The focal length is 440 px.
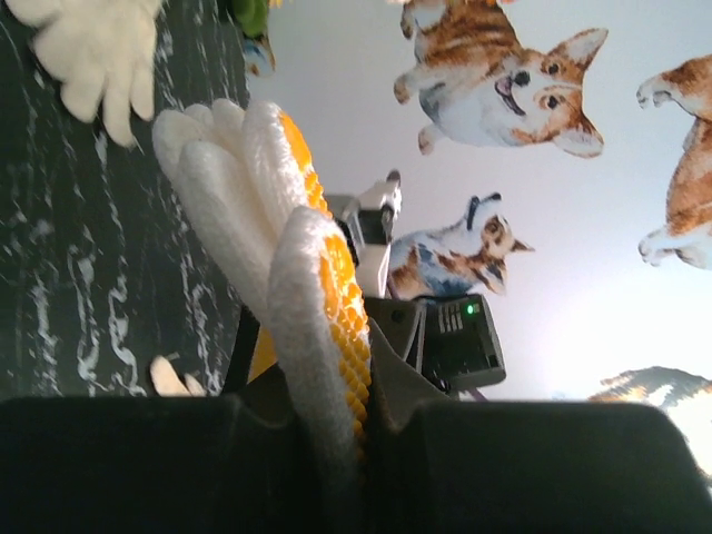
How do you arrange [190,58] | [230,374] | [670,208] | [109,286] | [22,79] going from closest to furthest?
1. [230,374]
2. [22,79]
3. [109,286]
4. [190,58]
5. [670,208]

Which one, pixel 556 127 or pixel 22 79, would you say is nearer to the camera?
pixel 22 79

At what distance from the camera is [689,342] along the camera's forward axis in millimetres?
716

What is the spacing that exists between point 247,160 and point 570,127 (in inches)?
30.60

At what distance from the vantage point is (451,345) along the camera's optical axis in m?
0.305

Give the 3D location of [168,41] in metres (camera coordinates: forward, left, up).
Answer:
(0.493, 0.204, 0.262)

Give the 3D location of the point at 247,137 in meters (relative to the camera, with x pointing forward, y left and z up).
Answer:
(0.088, 0.020, 0.027)

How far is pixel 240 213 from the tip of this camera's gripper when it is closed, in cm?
7.5

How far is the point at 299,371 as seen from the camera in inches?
2.91

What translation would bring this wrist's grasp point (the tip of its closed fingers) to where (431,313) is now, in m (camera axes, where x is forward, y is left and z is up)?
(0.173, -0.062, -0.012)

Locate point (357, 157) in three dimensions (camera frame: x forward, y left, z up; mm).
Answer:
(793, -18, 206)

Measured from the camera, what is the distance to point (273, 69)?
2.641 feet

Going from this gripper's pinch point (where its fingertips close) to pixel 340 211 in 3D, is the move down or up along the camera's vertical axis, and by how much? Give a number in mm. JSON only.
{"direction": "up", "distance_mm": 52}

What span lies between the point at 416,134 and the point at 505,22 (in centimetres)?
23.1

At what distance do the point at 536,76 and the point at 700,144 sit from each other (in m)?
0.278

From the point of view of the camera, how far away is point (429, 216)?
77.9 cm

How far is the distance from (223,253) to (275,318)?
0.019 metres

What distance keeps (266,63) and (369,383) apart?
84.0 cm

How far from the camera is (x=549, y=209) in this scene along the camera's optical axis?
2.428ft

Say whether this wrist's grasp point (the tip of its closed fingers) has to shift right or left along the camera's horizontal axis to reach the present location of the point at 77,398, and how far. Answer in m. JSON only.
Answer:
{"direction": "left", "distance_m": 0.021}

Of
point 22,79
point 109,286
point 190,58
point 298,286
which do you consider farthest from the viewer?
point 190,58

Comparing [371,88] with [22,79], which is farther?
[371,88]

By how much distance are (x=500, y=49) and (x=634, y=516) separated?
0.839 metres

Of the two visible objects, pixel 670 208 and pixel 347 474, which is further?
pixel 670 208

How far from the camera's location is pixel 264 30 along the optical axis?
0.799m

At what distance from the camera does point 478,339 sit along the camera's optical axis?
30.0cm

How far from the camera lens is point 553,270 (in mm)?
747
